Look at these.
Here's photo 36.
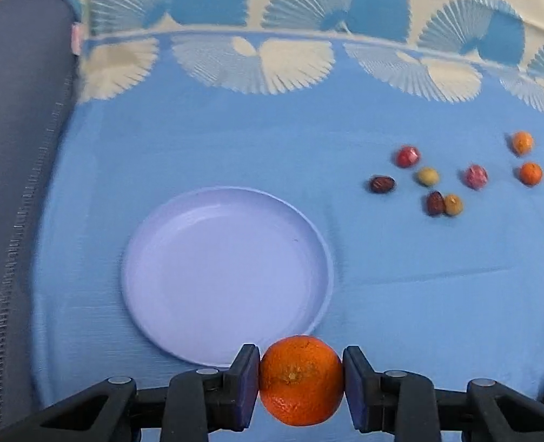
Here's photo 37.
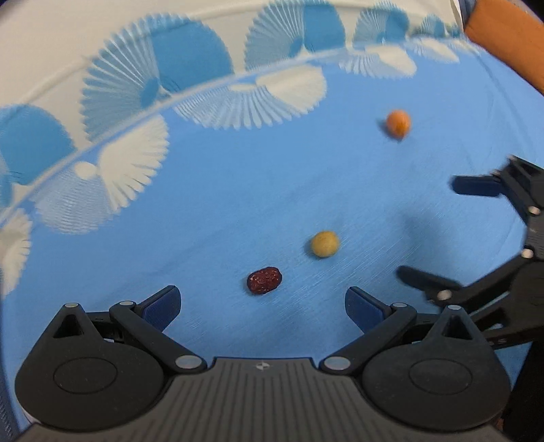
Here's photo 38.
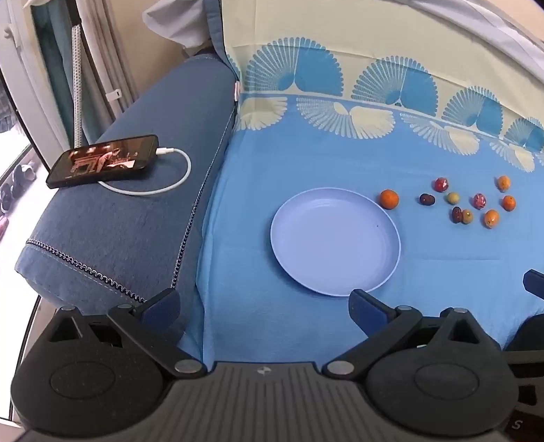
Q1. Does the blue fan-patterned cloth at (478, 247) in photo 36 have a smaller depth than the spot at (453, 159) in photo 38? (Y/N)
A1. Y

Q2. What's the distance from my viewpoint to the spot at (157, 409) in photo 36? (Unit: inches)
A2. approx. 3.6in

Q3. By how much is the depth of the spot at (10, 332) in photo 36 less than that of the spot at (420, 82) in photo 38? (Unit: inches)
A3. 10.9in

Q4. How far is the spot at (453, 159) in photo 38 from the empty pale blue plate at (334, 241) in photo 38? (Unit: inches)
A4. approx. 17.2in

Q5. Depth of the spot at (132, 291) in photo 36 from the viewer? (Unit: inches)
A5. approx. 13.9in

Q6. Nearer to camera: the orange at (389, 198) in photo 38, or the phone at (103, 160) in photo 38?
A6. the phone

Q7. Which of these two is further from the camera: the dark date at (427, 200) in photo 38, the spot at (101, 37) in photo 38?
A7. the spot at (101, 37) in photo 38

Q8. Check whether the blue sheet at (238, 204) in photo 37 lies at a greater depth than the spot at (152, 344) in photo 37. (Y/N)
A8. Y

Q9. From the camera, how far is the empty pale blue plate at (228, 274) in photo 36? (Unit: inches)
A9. approx. 15.4in

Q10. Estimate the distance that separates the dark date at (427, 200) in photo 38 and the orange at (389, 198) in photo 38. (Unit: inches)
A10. approx. 3.5in

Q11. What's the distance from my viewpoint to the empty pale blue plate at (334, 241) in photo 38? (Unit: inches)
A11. approx. 15.3in

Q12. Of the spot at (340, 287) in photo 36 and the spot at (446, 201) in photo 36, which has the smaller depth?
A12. the spot at (340, 287) in photo 36

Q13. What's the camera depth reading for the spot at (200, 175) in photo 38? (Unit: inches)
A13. approx. 16.3in

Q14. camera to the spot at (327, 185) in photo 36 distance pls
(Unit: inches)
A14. approx. 19.1in

